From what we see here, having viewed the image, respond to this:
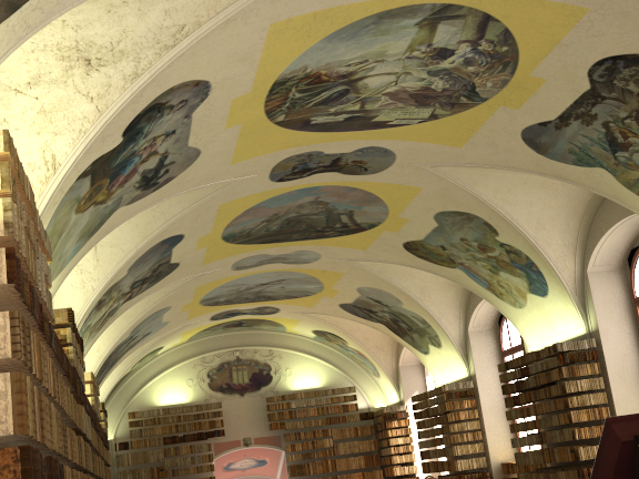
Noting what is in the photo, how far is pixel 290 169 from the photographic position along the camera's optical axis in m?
18.6

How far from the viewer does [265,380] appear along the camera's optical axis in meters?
37.2

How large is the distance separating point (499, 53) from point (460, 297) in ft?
48.3

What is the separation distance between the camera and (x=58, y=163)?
452 inches

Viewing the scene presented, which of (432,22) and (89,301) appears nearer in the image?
(432,22)

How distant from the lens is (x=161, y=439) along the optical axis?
1385 inches

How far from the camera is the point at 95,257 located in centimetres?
1864

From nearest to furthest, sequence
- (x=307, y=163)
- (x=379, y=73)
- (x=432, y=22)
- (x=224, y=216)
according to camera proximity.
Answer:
1. (x=432, y=22)
2. (x=379, y=73)
3. (x=307, y=163)
4. (x=224, y=216)

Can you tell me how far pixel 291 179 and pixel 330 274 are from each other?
9.25m

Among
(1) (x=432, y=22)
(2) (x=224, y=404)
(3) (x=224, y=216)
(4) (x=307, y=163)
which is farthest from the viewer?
(2) (x=224, y=404)

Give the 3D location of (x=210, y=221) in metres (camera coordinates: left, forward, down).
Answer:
(2.27, 20.32, -0.38)

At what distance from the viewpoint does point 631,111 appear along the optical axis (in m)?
15.0

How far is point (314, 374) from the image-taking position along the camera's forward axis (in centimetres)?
3759

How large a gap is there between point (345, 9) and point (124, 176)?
4056mm

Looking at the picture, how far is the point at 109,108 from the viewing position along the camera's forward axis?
11.4 metres

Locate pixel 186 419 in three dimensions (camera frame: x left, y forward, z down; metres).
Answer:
(4.79, 35.50, 6.51)

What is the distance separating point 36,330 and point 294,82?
243 inches

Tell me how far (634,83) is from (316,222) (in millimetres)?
9943

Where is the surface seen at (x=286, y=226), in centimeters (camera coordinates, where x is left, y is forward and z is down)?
(77, 2300, -30)

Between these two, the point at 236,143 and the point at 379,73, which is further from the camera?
the point at 236,143

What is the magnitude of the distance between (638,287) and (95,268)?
36.7 ft

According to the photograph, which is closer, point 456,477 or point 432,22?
point 432,22

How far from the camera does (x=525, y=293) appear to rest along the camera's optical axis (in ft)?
75.2
